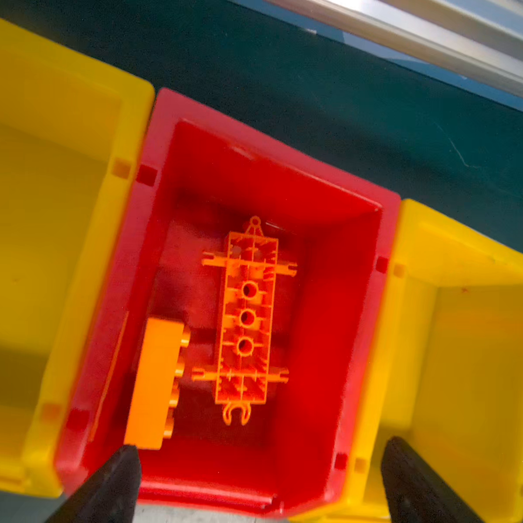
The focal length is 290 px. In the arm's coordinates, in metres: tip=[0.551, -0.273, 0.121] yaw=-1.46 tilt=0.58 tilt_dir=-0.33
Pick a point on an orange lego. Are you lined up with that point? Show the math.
Orange lego: at (242, 373)
Where the gripper would land: (219, 386)
Gap right in the image ≈ 0.013 m
Gap up in the image ≈ 0.007 m
Image right, in the arm's axes = (cos(yaw), sin(yaw)) = (cos(-1.46), sin(-1.46)) = (0.111, -0.994)
Image up, in the arm's axes = (-sin(yaw), cos(yaw)) = (0.994, 0.111)
Move = gap right × image right + gap up × image up = 0.013 × (0.111, -0.994) + 0.007 × (0.994, 0.111) = (0.008, -0.012) m
Goal = tip + move = (0.551, -0.273) + (0.008, -0.012) = (0.559, -0.285) m
Distance to move = √(0.008² + (-0.012)²) = 0.014 m
Lined up (within 0.02 m)? 0.014 < 0.02, so yes
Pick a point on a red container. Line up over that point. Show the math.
Red container: at (216, 173)
Where the gripper would land: (219, 386)
Gap right in the image ≈ -0.004 m
Gap up in the image ≈ 0.107 m
Image right, in the arm's axes = (cos(yaw), sin(yaw)) = (cos(-1.46), sin(-1.46)) = (0.111, -0.994)
Image up, in the arm's axes = (-sin(yaw), cos(yaw)) = (0.994, 0.111)
Move = gap right × image right + gap up × image up = -0.004 × (0.111, -0.994) + 0.107 × (0.994, 0.111) = (0.106, 0.016) m
Goal = tip + move = (0.551, -0.273) + (0.106, 0.016) = (0.657, -0.257) m
Distance to move = √(0.106² + 0.016²) = 0.107 m
Lined up before the move (within 0.02 m)? 0.107 ≥ 0.02, so no
